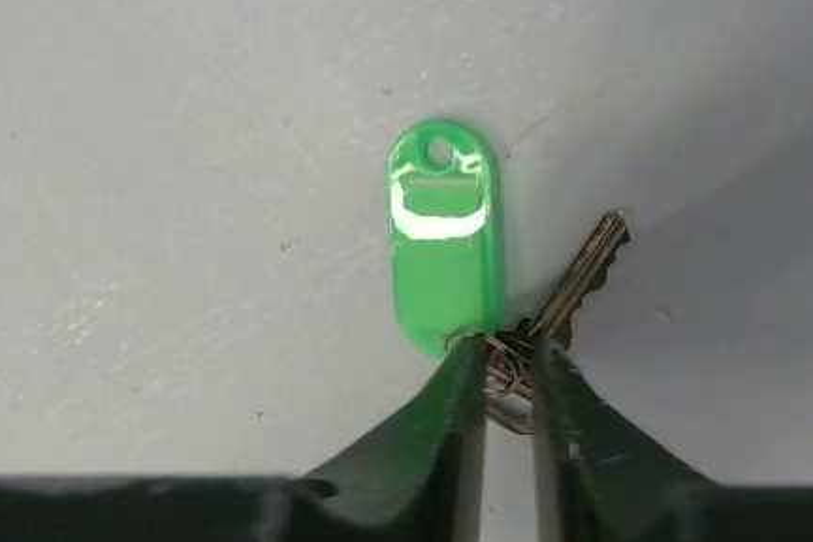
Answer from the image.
Measured end to end, the green tag is approximately 44 millimetres.
The camera sees the green tag at a depth of 144 millimetres.
